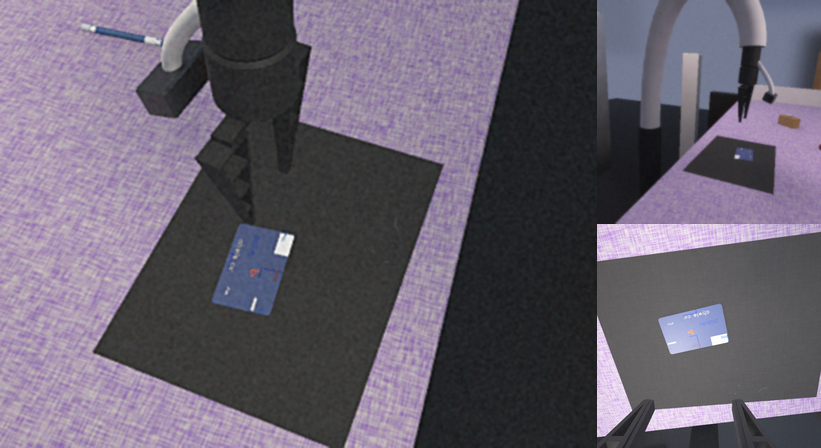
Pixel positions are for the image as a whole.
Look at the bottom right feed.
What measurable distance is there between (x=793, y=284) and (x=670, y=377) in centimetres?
21.2

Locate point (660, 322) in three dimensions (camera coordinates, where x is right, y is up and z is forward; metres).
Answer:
(-0.065, 0.018, 0.186)

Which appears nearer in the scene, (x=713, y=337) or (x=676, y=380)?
(x=713, y=337)

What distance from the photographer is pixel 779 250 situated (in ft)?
0.519

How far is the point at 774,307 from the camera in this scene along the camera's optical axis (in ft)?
0.586

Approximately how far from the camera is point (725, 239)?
15.6cm

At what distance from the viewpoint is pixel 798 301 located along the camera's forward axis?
0.176 m

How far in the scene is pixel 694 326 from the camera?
187 mm

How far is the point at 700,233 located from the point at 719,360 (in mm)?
159

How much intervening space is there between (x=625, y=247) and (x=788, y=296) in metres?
0.203

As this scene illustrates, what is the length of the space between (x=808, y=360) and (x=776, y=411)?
0.102m

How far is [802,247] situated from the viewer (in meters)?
0.157

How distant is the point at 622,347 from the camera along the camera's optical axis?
0.655ft

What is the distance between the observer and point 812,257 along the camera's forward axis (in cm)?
16.0

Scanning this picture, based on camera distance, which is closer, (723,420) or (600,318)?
(600,318)

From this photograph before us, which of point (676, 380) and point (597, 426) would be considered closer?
point (676, 380)

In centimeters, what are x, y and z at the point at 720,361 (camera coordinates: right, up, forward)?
(1.7, -3.7, 20.5)

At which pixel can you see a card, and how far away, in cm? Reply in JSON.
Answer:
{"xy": [694, 329], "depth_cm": 18.9}
